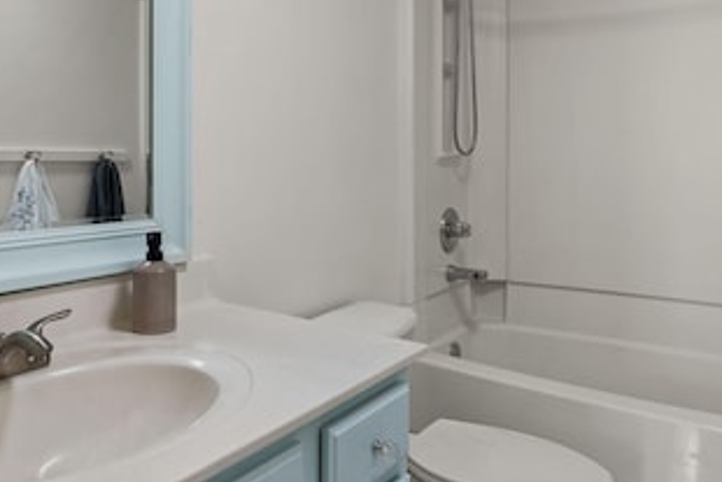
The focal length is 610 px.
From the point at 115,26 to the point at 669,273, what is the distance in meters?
2.08

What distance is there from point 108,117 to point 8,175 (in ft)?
0.73

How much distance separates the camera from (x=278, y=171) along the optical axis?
1.53 metres

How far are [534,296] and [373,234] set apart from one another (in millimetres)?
912

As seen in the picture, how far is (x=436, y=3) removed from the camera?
7.23 feet

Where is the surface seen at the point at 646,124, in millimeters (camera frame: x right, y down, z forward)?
(1037, -445, 2333)

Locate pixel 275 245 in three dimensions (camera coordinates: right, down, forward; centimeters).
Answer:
(-22, 0, 155)

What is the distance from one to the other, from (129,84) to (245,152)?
1.14ft

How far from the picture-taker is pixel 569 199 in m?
2.48

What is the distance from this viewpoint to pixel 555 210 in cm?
251

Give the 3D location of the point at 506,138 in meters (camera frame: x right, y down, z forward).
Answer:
(0.59, -0.44, 2.58)

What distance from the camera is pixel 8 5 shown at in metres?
0.93

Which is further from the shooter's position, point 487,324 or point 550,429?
point 487,324

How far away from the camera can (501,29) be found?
8.29 feet

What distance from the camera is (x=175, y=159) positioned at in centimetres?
122

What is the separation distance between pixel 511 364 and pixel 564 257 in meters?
0.48

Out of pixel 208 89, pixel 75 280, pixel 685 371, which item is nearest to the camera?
pixel 75 280

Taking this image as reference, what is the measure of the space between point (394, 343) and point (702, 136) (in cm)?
172

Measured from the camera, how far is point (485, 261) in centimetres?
263

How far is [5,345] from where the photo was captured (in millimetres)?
853

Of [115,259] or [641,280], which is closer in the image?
[115,259]

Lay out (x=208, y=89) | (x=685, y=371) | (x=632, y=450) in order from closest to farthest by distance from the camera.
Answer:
(x=208, y=89)
(x=632, y=450)
(x=685, y=371)

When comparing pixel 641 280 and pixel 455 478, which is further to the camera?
pixel 641 280
